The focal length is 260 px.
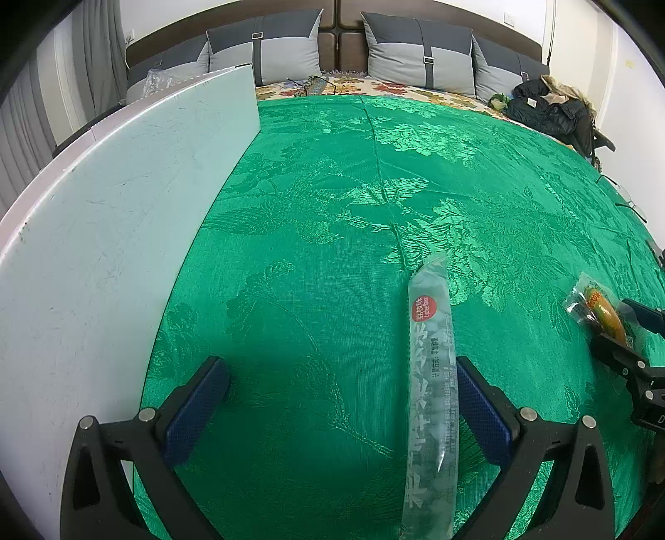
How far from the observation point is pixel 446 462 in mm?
72

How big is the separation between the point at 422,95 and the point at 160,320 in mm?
1020

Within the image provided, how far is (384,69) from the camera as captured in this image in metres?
0.842

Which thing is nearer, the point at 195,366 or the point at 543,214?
the point at 195,366

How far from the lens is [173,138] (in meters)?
0.116

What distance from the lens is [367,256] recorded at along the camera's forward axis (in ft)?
0.501

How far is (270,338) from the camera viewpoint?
0.401 feet

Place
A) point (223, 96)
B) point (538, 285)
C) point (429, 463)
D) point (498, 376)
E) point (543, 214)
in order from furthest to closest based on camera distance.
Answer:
1. point (543, 214)
2. point (223, 96)
3. point (538, 285)
4. point (498, 376)
5. point (429, 463)

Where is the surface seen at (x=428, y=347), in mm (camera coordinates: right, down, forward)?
(40, 27, 104)

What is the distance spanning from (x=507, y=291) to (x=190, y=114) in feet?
0.800

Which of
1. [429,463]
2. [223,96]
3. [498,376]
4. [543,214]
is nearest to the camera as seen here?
[429,463]

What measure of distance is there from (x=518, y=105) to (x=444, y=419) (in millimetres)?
1352

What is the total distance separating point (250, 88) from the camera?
0.226 meters

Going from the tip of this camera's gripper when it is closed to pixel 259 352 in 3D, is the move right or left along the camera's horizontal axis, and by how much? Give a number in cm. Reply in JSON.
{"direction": "left", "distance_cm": 3.7}

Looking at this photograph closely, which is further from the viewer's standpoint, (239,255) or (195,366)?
(239,255)

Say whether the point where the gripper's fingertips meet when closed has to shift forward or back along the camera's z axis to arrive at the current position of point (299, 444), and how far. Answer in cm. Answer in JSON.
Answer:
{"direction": "back", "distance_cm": 3.8}

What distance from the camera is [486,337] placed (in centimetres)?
12.0

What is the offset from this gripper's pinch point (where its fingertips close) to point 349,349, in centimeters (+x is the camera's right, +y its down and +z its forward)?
(0.7, -0.5, -1.2)

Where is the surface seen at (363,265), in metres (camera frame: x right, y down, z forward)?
(0.016, -0.012, 0.149)

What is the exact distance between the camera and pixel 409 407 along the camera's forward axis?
0.095 metres

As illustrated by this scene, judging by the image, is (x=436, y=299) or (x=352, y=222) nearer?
(x=436, y=299)

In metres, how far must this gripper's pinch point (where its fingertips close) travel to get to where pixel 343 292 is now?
0.032

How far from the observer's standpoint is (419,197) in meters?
0.192

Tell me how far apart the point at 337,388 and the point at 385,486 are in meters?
0.050

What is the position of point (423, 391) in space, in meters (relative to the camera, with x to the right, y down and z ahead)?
(0.035, 0.043, 0.093)

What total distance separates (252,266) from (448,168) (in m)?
0.212

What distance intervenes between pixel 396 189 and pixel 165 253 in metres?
0.177
